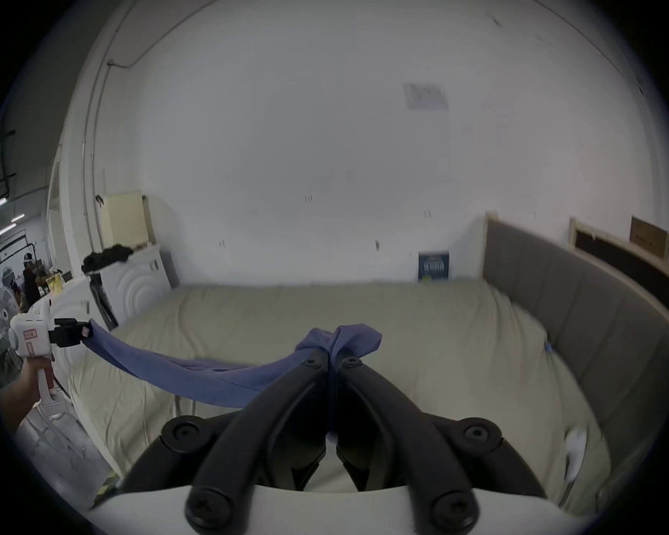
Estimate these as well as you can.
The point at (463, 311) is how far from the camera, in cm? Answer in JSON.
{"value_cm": 63.4}
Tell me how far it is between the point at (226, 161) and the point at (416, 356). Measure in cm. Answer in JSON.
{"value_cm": 130.8}
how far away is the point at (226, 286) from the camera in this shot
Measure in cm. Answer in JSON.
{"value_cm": 116.3}
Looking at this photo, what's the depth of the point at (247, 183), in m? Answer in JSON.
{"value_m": 1.036}
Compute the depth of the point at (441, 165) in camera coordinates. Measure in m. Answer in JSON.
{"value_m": 0.899}
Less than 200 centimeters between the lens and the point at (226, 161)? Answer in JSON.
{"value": true}
